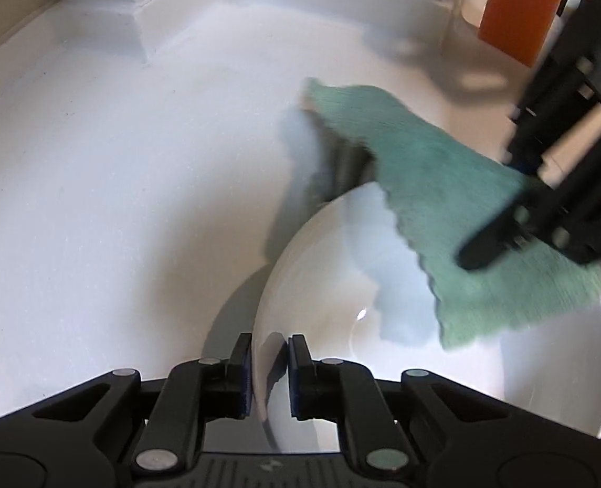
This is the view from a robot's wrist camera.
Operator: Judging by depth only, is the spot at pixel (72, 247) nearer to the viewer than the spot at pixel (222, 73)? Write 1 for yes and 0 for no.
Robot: 1
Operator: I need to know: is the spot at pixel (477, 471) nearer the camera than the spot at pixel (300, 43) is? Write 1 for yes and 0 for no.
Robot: 1
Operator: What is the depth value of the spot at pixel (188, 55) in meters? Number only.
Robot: 0.321
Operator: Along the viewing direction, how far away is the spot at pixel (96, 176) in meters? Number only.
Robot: 0.256
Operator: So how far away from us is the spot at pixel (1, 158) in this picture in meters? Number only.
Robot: 0.270
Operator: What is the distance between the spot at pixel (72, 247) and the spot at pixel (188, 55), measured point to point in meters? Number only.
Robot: 0.208
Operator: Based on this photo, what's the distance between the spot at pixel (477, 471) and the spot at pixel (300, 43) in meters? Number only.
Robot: 0.355
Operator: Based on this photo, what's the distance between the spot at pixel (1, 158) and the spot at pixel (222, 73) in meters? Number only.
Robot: 0.218
